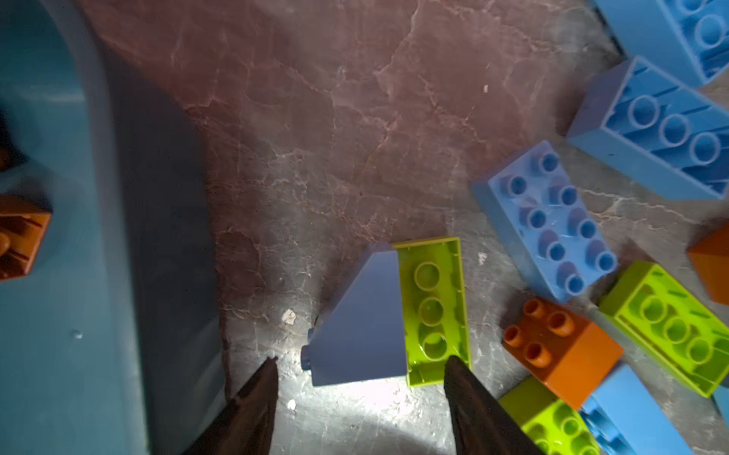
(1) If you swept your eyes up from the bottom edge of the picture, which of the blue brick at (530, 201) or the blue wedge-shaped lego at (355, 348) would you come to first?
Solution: the blue wedge-shaped lego
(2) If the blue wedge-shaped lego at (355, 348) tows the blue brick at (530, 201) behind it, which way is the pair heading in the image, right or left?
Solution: left
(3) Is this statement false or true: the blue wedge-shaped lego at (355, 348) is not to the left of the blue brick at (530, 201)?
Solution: false
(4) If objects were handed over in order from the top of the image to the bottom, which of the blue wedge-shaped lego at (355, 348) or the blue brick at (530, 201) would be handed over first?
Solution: the blue brick
